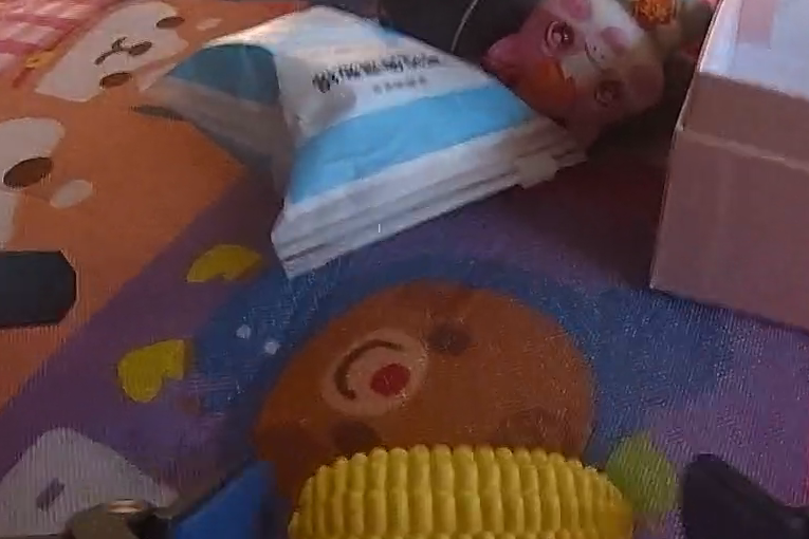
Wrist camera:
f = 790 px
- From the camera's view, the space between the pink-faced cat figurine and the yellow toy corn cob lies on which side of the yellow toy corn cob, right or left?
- Right.
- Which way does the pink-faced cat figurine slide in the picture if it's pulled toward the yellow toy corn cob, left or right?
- Left.
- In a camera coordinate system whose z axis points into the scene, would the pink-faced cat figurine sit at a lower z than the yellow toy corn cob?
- No.
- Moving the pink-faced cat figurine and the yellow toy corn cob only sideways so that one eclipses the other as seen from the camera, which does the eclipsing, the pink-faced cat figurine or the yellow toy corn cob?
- The yellow toy corn cob.
